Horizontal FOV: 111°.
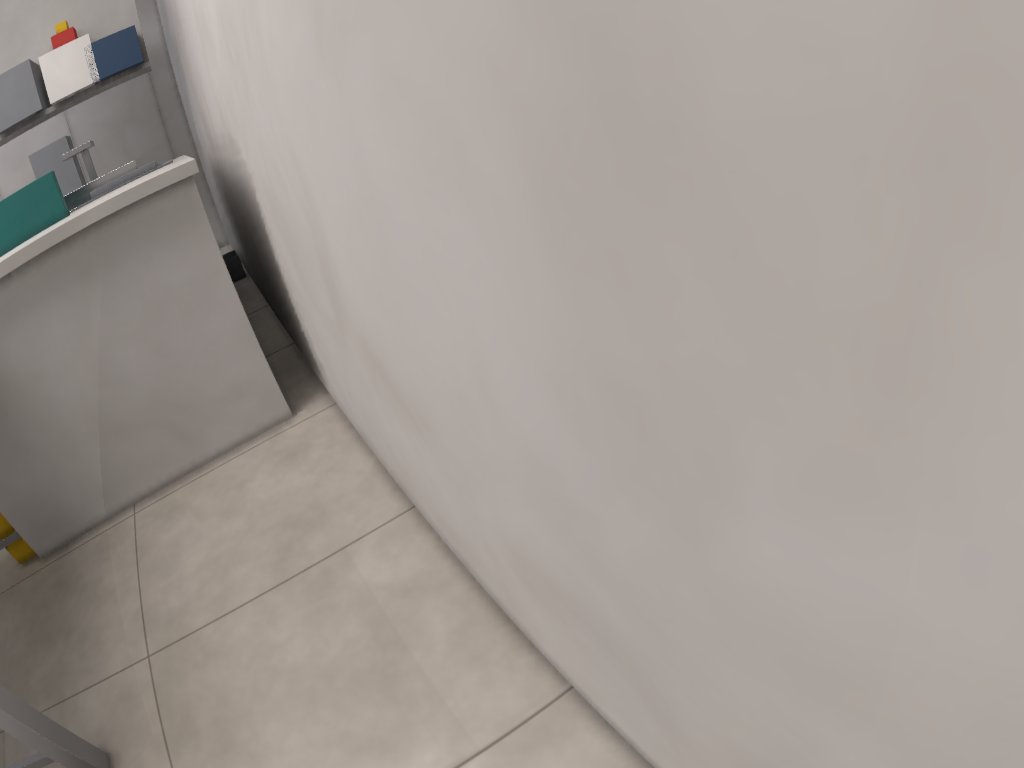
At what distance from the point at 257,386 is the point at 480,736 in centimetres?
123.7

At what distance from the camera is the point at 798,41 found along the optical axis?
129 mm

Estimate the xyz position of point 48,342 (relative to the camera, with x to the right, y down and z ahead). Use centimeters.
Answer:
(-130.4, -11.7, 107.7)

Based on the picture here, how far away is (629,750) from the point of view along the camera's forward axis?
0.714 m

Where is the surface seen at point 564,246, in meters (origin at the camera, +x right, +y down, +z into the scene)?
(0.030, -0.079, 0.293)

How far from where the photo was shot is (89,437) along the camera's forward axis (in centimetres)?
124.5

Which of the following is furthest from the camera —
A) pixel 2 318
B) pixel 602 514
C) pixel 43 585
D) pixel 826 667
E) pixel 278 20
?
pixel 43 585

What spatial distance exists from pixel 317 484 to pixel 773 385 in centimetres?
136.4

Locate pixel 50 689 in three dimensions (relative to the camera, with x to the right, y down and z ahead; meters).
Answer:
(-1.214, 0.804, 0.837)

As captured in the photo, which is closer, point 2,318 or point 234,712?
point 234,712

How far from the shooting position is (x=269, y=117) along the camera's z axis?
2.524 feet

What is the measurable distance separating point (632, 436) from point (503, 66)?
9.23 inches

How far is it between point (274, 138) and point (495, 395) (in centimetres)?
68.0

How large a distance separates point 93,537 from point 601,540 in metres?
1.726

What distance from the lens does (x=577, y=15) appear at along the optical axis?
0.643 ft

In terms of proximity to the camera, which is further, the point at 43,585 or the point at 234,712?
the point at 43,585

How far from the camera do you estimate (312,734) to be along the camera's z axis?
2.613 feet

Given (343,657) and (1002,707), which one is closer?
(1002,707)

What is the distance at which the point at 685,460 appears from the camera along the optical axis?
0.953 feet

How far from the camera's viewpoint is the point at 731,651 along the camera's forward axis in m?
0.337

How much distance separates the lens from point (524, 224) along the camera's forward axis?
0.316 m

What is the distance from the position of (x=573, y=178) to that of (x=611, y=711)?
2.540 feet

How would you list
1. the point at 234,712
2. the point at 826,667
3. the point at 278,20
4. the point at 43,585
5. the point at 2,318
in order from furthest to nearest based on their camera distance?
the point at 43,585, the point at 2,318, the point at 234,712, the point at 278,20, the point at 826,667
